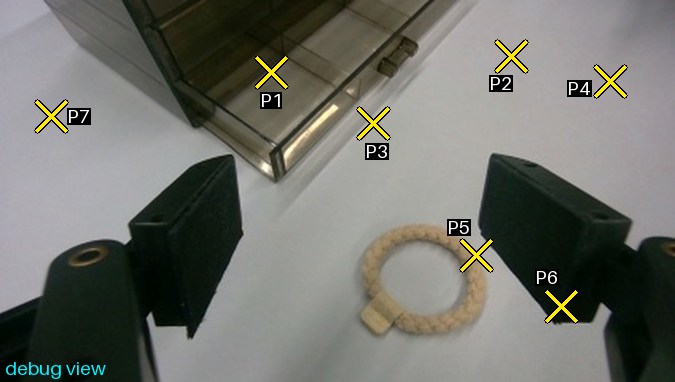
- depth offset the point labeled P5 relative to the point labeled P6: 10.5cm.
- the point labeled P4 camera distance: 24.0cm.
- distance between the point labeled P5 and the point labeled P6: 10.8cm.
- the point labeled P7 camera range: 22.5cm.
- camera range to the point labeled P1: 24.1cm.
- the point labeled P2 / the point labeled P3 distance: 12.2cm.
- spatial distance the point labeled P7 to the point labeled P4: 38.1cm.
